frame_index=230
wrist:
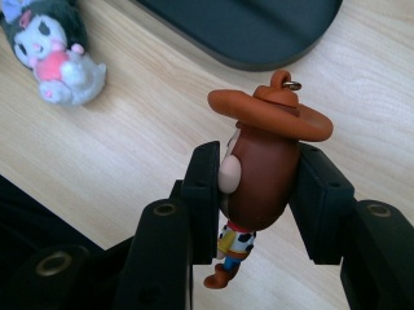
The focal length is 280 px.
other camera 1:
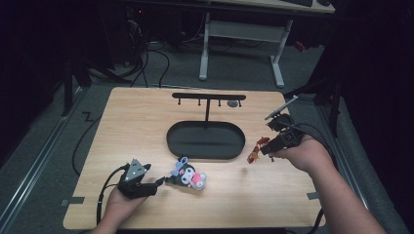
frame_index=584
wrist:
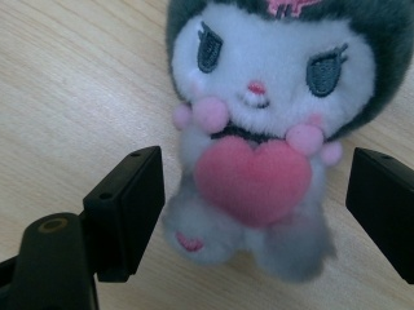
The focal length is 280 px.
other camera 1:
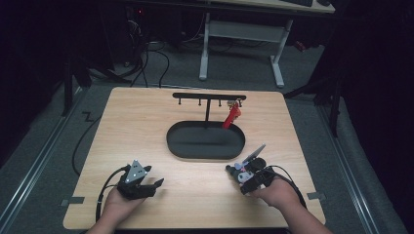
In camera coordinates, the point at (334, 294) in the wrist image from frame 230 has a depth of 26.7 cm.
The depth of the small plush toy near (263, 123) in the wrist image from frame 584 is 7.7 cm.
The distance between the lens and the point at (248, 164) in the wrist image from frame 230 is 8.8 cm.
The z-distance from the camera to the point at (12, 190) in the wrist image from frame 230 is 39.0 cm.
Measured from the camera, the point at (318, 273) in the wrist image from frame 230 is 26.9 cm away.
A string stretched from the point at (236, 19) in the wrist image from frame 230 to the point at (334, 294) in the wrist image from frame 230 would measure 28.9 cm.
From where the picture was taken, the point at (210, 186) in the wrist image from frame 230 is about 7.5 cm away.
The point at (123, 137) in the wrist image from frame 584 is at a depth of 13.0 cm.
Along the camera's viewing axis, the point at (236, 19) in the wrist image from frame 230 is 27.6 cm out.
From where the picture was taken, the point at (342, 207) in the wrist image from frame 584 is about 12.1 cm away.
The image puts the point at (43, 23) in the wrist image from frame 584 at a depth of 12.5 cm.
